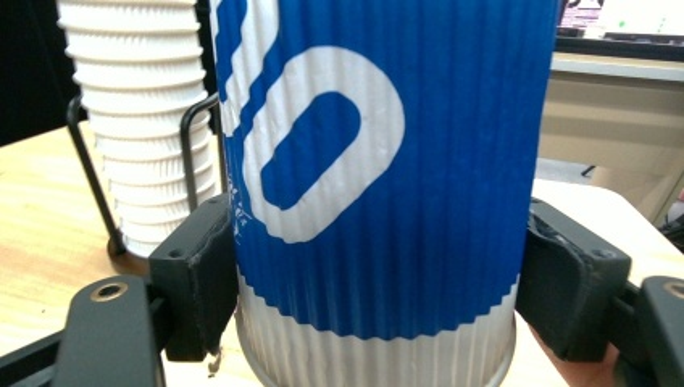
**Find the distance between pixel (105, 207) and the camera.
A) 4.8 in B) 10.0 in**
B

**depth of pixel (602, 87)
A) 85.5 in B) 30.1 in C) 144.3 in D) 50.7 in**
D

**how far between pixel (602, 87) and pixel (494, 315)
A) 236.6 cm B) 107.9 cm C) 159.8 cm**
C

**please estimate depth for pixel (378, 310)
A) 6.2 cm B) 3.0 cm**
A

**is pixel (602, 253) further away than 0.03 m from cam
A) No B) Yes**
B

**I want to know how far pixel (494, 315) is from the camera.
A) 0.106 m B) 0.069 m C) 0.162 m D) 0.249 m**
B

